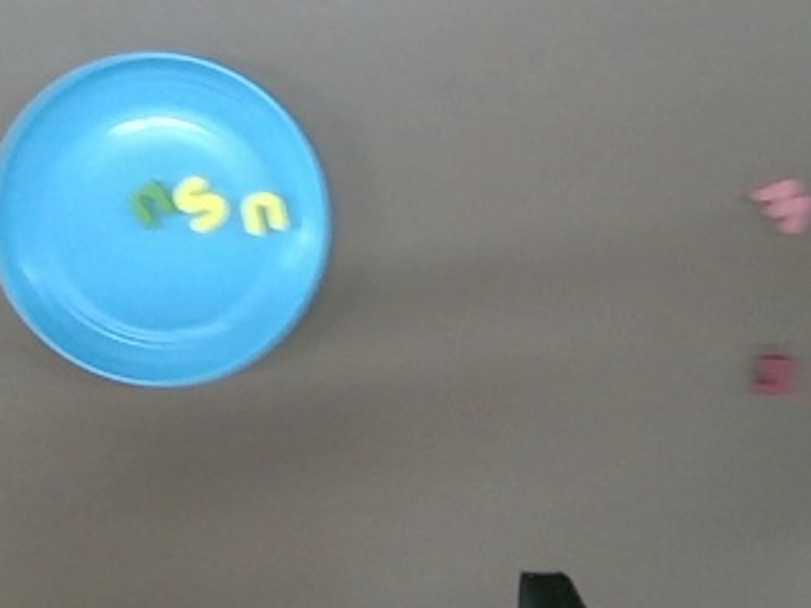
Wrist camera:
Which side would I find the blue plate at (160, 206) on relative to my fingers, left or right?
A) right
B) left
B
In this picture, how far from the camera is the blue plate?
A) 132 mm
B) 589 mm
C) 1247 mm
D) 279 mm
B
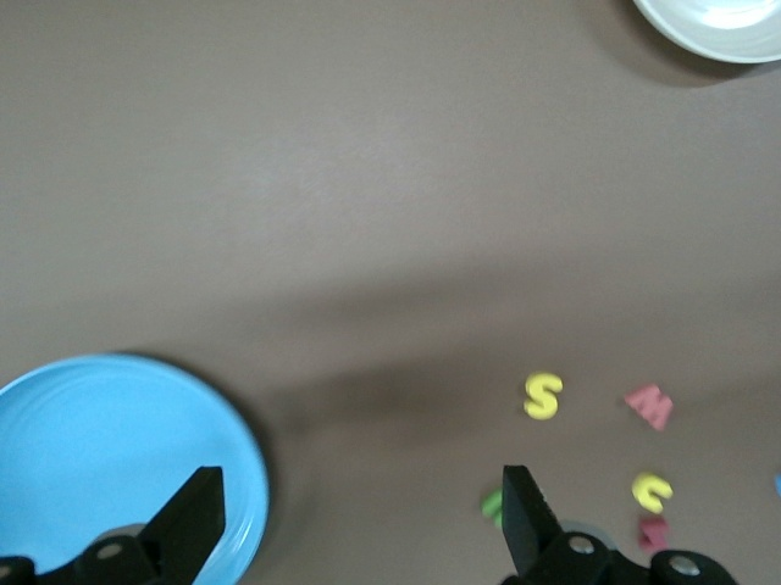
Which side would I find the blue plate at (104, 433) on relative to my fingers, left or right?
A) left
B) right
A
In this picture, how far from the camera is the blue plate?
A) 318 mm
B) 654 mm
A
